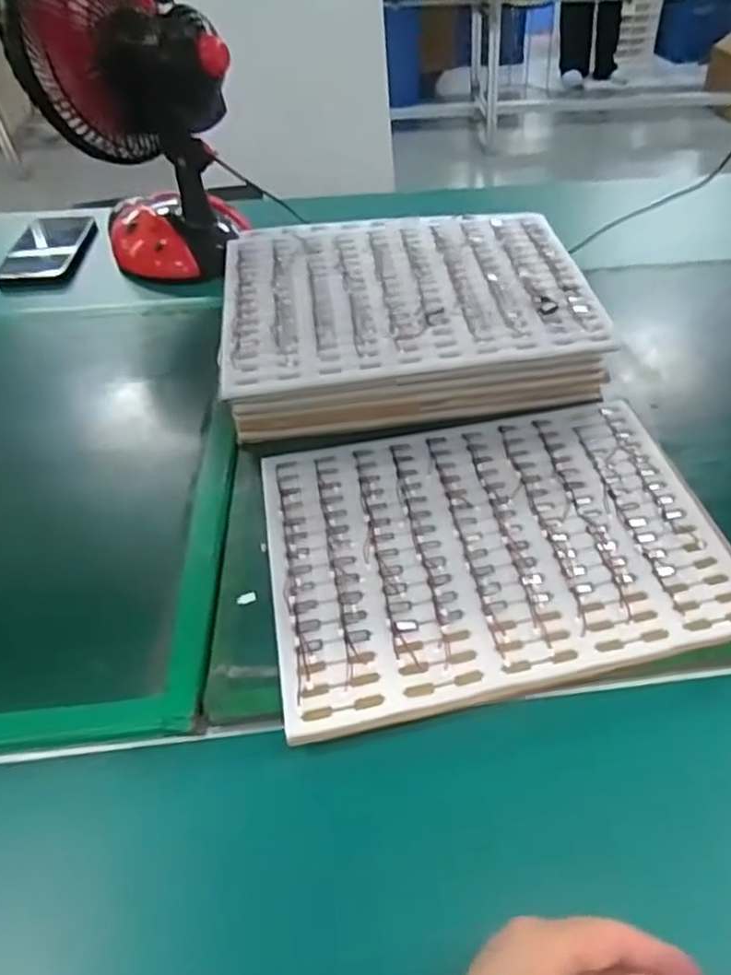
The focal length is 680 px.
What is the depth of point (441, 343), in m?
0.599
